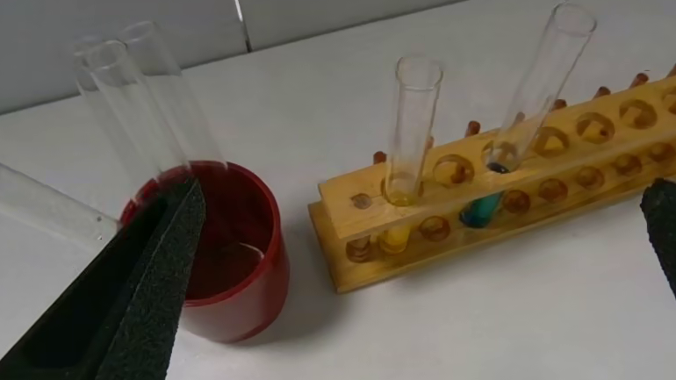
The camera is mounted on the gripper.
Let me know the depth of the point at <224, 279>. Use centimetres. around 36.3 cm
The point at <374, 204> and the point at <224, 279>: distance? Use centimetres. around 12.3 cm
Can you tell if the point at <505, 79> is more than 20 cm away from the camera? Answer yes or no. yes
